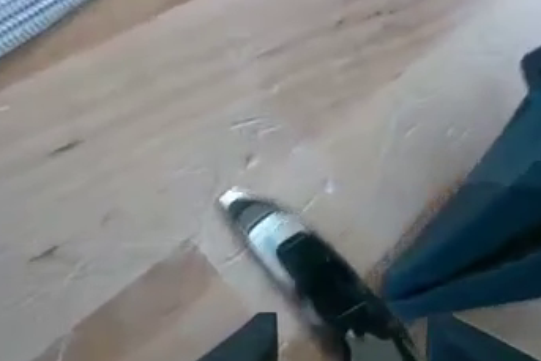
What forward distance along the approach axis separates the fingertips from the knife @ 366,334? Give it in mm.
10 mm from the fingertips.
